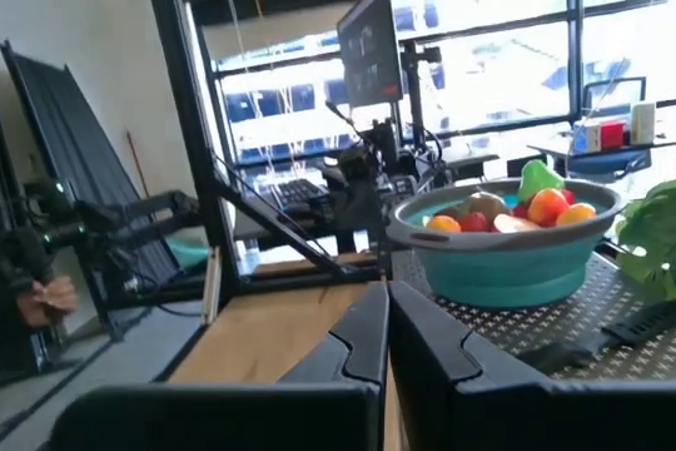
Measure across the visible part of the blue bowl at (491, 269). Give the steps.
Real size ≈ 14.6 cm
Opposite edges: (402, 244), (596, 244)
Size in pixels = 596 − 402 = 194 px
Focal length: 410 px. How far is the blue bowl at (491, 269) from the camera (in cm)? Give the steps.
Depth = focal length × real size ÷ size in pixels = 410 × 14.6 ÷ 194 = 30.9 cm
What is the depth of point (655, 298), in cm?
31.9
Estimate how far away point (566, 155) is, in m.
2.290
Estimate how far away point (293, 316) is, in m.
0.688
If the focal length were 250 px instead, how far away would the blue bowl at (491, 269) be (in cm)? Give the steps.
Depth = focal length × real size ÷ size in pixels = 250 × 14.6 ÷ 194 = 18.8 cm
